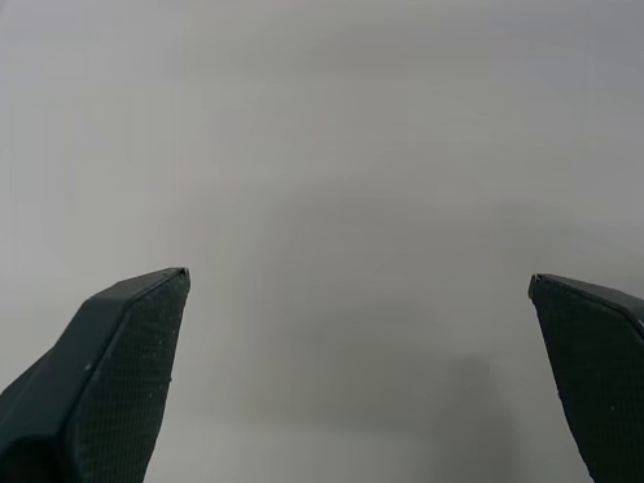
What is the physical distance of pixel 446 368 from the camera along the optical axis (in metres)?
0.091

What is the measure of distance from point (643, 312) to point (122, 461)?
0.074 meters

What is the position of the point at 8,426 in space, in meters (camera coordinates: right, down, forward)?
(-0.035, 0.021, 0.056)

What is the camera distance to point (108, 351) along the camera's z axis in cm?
6.5

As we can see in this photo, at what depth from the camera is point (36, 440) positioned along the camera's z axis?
55 mm

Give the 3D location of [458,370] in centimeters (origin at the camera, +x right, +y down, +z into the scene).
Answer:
(2.4, 2.3, 9.0)

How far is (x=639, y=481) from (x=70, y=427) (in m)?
0.072

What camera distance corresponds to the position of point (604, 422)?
7.4 cm

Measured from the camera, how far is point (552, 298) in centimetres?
9.2

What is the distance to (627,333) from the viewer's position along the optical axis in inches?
2.69

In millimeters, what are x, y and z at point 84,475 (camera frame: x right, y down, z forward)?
(-28, 28, 59)

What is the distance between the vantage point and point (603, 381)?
0.075 metres

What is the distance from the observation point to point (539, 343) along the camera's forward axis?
92mm

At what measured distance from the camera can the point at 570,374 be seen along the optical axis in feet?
0.273
